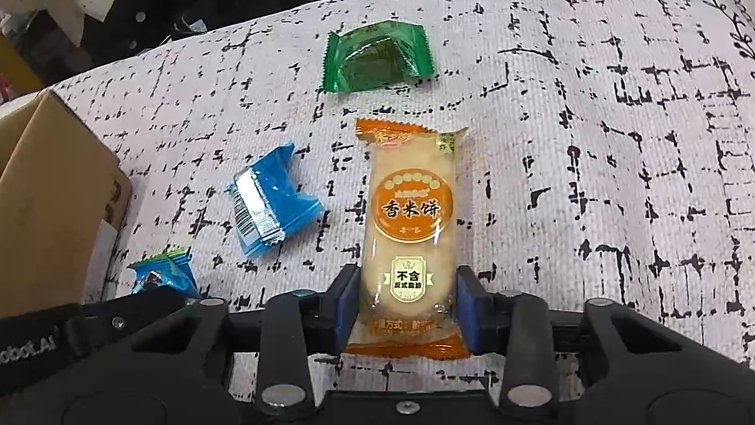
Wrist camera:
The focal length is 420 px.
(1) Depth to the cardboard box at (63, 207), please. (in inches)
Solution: 7 inches
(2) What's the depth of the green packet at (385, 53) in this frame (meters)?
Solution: 0.22 meters
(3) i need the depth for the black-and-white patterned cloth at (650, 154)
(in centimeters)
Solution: 17 centimeters
